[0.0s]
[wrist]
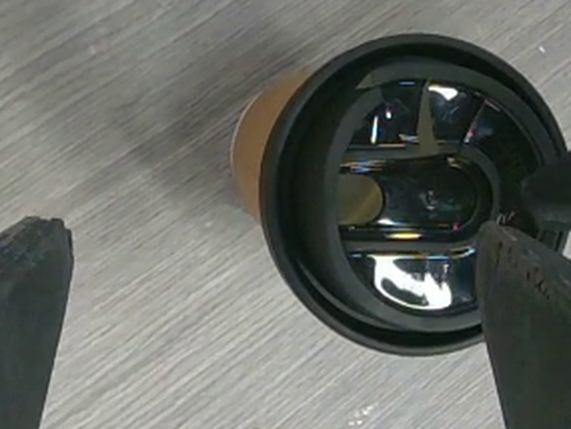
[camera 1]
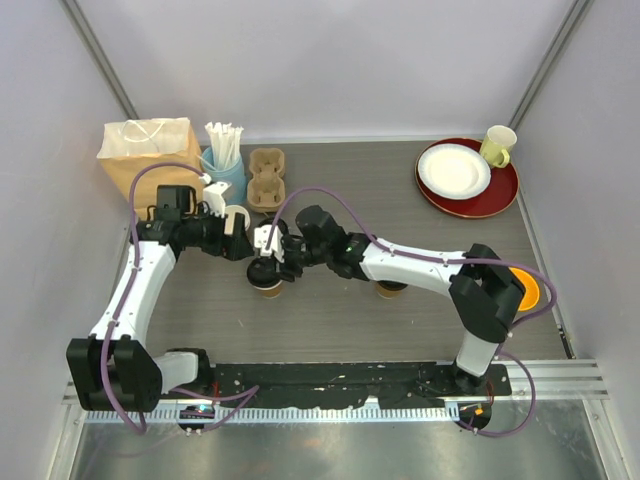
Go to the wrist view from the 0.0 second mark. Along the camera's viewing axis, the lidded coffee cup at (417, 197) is twenty-one centimetres out.
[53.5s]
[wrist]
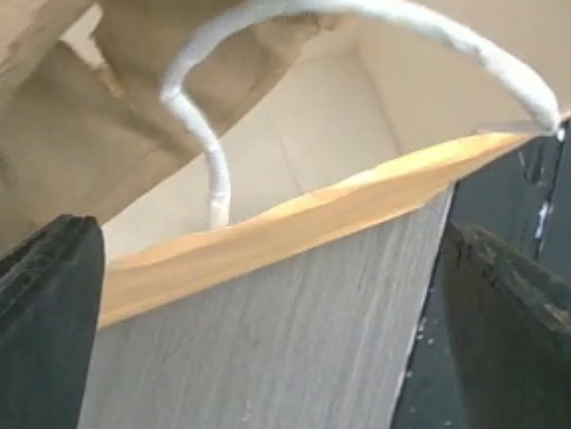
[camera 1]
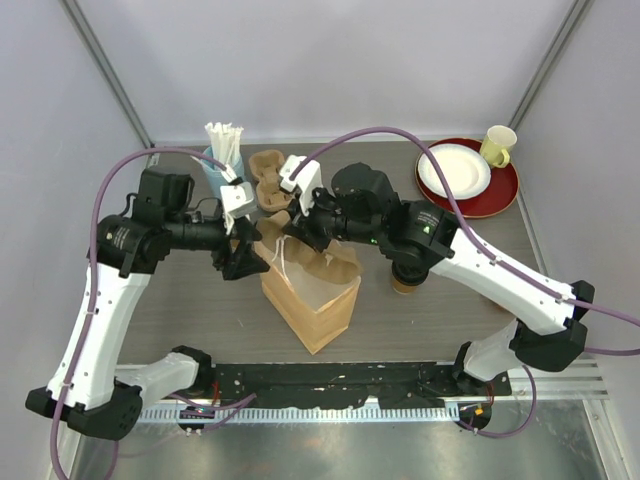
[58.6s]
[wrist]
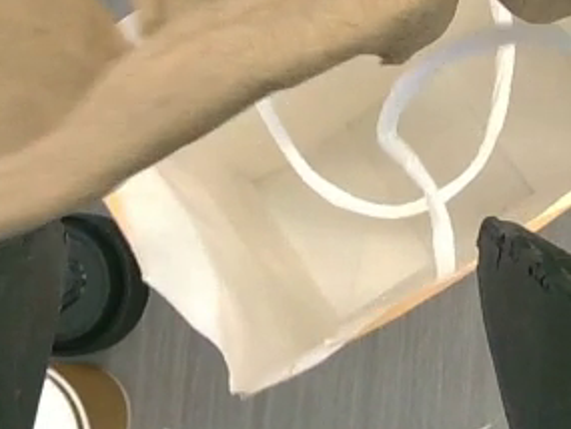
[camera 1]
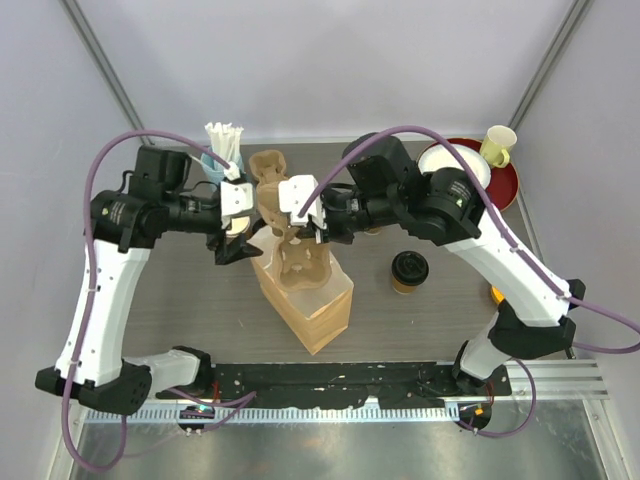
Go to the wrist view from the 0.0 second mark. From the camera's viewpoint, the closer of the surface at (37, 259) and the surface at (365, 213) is the surface at (37, 259).
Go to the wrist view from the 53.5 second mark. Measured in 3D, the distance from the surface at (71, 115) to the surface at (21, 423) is six centimetres.
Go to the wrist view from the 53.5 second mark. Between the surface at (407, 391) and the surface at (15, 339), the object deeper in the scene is the surface at (407, 391).
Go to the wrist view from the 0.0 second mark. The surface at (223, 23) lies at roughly twenty-nine centimetres from the camera.
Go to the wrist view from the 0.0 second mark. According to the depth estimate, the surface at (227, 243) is thirty-one centimetres from the camera.
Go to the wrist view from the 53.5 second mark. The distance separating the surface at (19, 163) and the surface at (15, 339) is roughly five centimetres.
